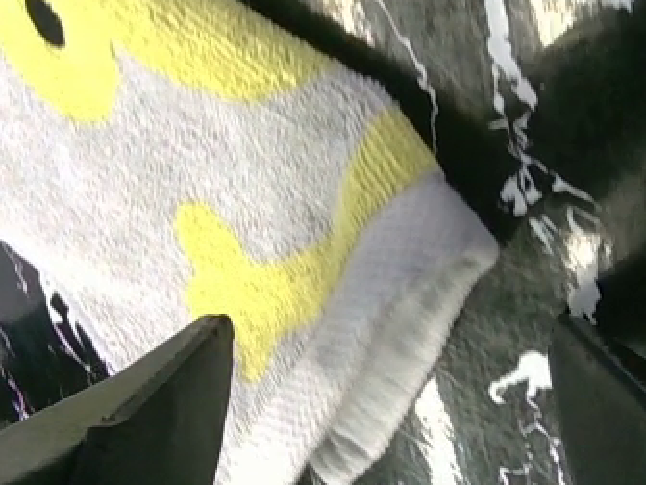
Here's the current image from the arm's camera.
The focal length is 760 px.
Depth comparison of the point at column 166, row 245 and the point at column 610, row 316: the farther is the point at column 166, row 245.
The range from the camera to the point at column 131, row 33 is 16.4 centimeters.
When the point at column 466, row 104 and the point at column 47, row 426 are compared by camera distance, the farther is the point at column 466, row 104.
